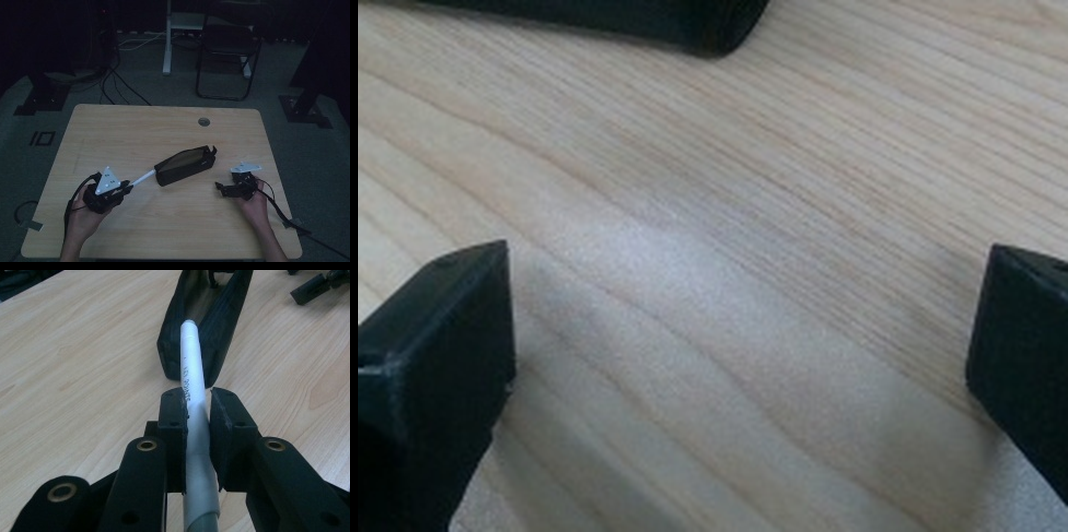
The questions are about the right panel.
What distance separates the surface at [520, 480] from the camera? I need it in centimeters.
9.4 centimeters
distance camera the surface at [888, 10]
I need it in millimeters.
144 millimeters
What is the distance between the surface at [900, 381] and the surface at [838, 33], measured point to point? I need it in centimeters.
7.9 centimeters
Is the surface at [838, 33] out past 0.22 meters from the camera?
no
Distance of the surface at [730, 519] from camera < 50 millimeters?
no
